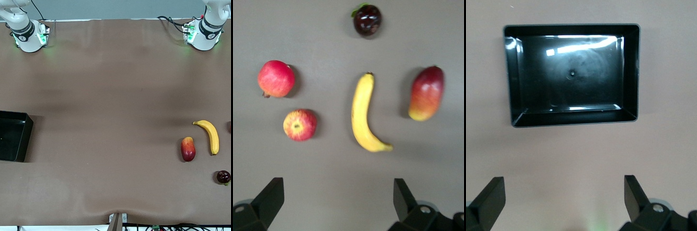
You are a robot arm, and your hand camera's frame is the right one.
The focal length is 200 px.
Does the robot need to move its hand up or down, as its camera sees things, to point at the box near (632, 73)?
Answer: up
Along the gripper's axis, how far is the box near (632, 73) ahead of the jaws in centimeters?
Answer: 39.6
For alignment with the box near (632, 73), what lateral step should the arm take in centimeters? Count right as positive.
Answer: 16.0
